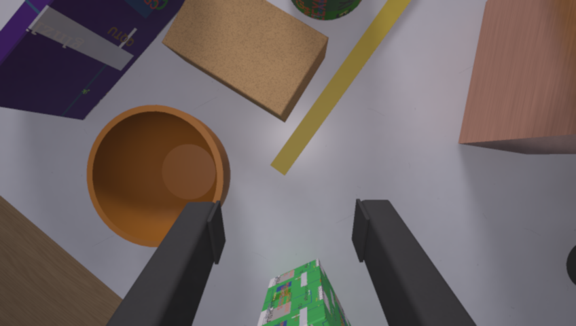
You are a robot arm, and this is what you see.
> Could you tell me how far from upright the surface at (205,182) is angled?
90 degrees.
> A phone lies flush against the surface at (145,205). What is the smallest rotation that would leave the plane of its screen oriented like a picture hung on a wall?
26 degrees.
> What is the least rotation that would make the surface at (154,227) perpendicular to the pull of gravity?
79 degrees.
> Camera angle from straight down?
5 degrees.
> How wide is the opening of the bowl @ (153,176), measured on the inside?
0.097 m.
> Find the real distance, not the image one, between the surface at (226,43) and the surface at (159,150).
0.117 m.
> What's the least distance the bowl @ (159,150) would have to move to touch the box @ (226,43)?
0.036 m.
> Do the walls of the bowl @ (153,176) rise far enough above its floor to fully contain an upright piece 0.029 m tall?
Yes.
